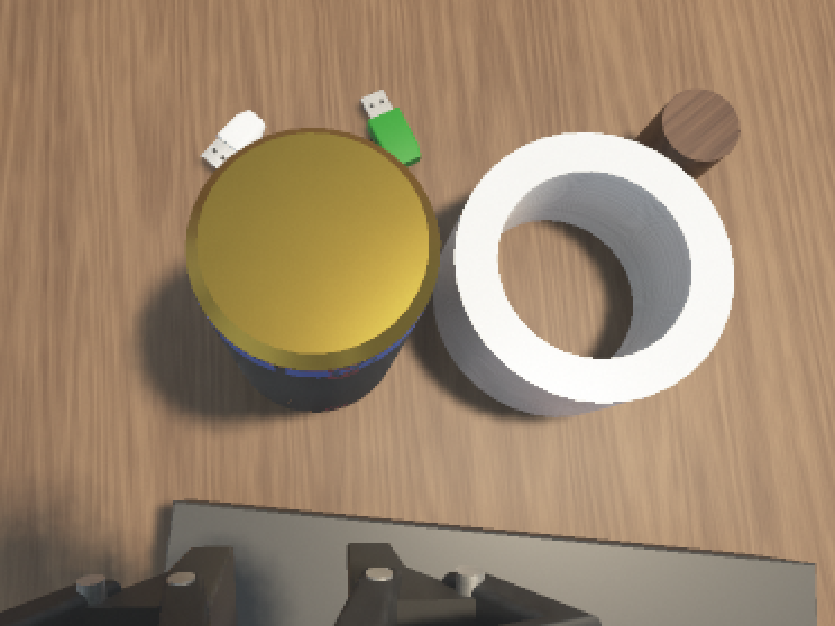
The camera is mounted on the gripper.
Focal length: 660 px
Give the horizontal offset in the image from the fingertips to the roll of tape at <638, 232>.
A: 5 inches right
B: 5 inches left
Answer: A
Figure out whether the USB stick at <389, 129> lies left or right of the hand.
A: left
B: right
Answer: B
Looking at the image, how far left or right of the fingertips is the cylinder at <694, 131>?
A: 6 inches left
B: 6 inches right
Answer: B
